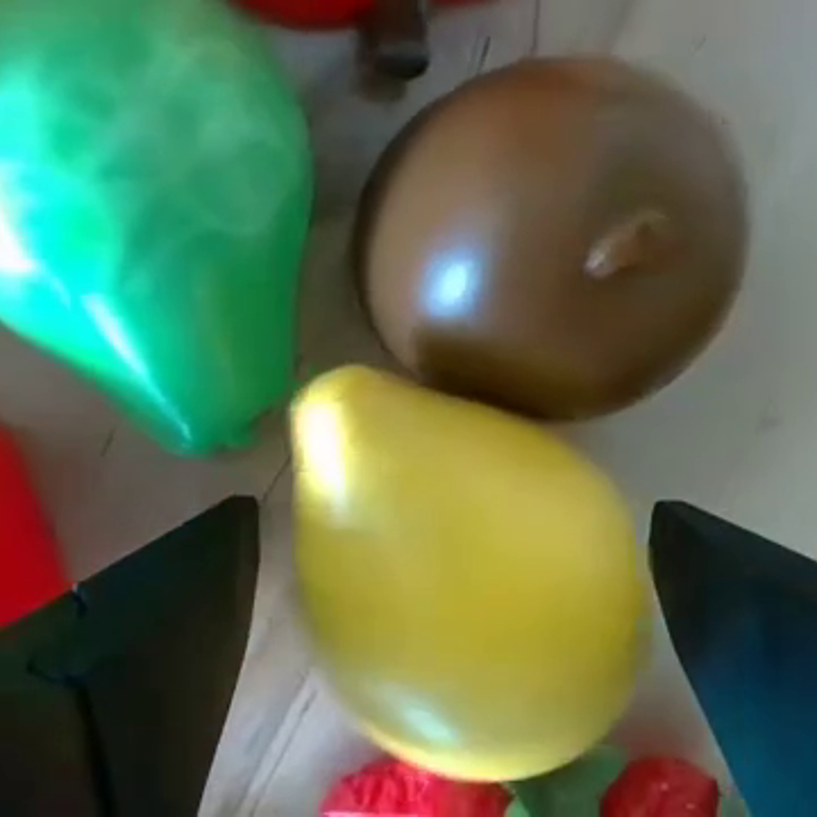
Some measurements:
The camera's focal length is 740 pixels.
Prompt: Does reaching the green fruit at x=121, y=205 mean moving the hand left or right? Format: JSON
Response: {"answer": "left"}

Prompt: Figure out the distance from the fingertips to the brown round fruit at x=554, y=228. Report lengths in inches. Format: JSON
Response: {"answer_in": 2.0}

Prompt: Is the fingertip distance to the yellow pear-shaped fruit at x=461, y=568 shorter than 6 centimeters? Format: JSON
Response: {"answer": true}

